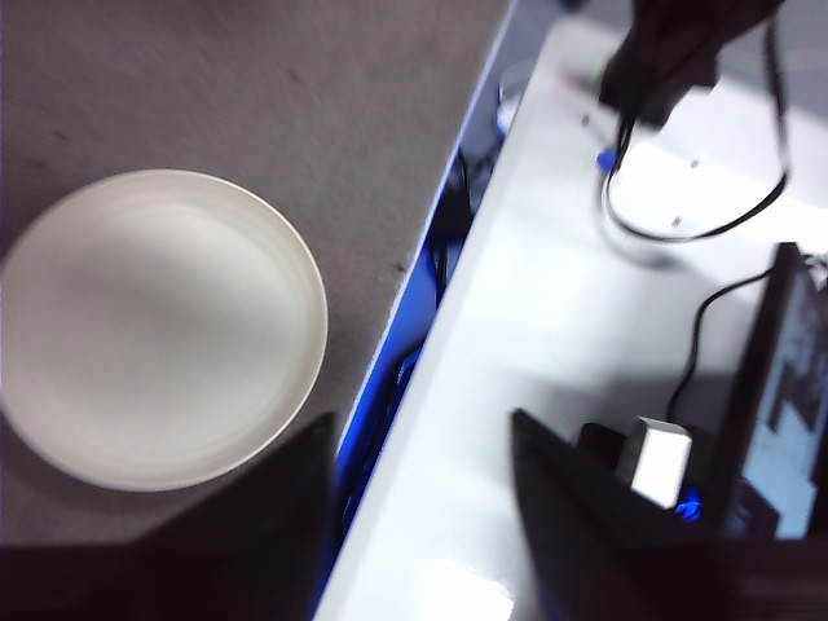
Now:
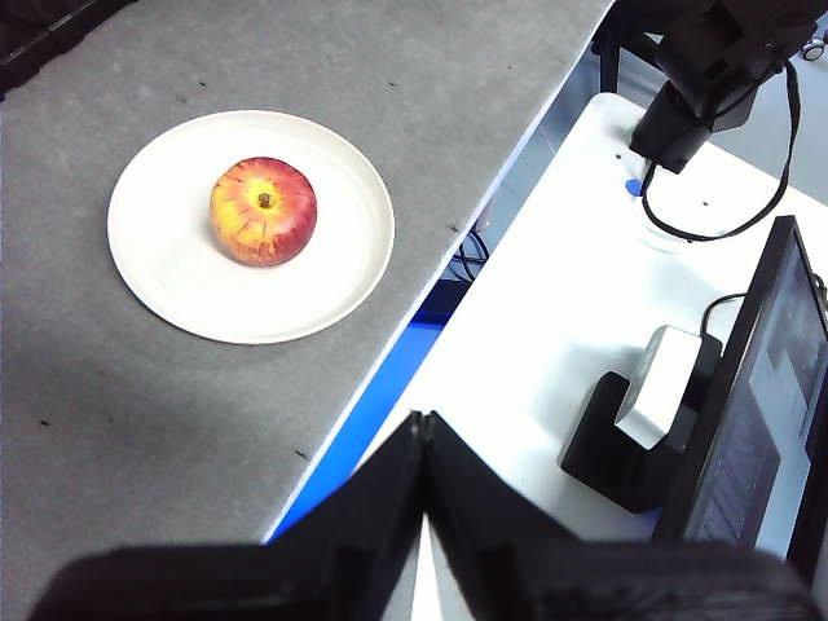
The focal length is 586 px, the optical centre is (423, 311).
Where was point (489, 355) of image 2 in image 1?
[459, 419]
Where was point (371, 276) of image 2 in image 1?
[311, 360]
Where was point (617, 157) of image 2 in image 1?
[585, 121]
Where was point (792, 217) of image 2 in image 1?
[793, 245]
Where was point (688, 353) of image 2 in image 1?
[676, 467]
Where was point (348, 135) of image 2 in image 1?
[254, 167]
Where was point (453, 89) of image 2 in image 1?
[372, 70]
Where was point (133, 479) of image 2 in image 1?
out of view
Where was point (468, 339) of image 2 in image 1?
[434, 405]
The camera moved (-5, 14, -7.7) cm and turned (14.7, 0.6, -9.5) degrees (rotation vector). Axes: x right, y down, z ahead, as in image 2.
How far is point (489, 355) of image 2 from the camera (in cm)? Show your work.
Match in image 1: (459, 419)
Lens distortion: small
With the camera's turn undone = (459, 419) rotated by (-14.7, -0.6, 9.5) degrees = (423, 590)
Disparity in y = 590 - 355 = 235 px
Pixels from centre = 590 - 311 = 279 px
Depth = (focal length · move down - pixels from centre · move ahead) / disparity = (586 · 14 - 279 · (-7.7)) / 235 = (8204 - (-2148.3)) / 235 = 10352.3 / 235 = 44.1 cm
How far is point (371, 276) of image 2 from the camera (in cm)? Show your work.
Match in image 1: (311, 360)
Lens distortion: small
With the camera's turn undone = (311, 360) rotated by (-14.7, -0.6, 9.5) degrees = (279, 496)
Disparity in y = 496 - 276 = 220 px
Pixels from centre = 496 - 311 = 185 px
Depth = (focal length · move down - pixels from centre · move ahead) / disparity = (586 · 14 - 185 · (-7.7)) / 220 = (8204 - (-1424.5)) / 220 = 9628.5 / 220 = 43.8 cm
